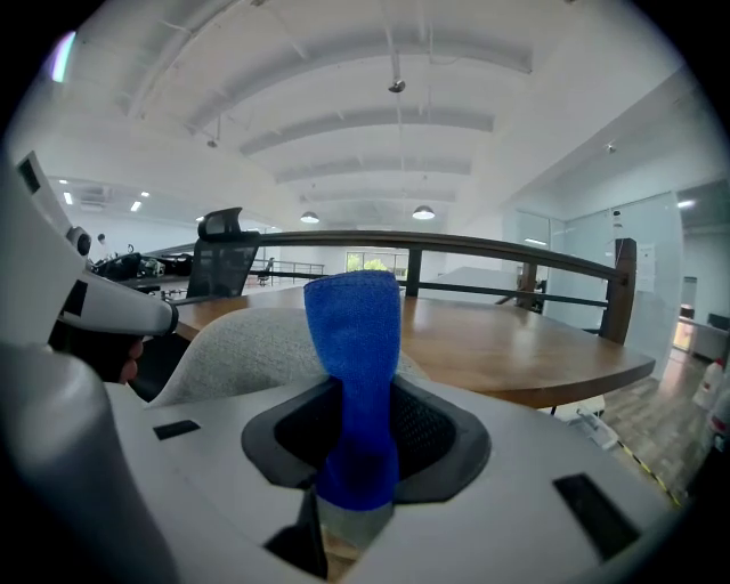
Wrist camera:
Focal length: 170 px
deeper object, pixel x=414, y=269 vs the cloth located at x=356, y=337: pixel x=414, y=269
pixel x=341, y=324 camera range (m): 0.090
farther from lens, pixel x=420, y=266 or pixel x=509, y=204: pixel x=509, y=204
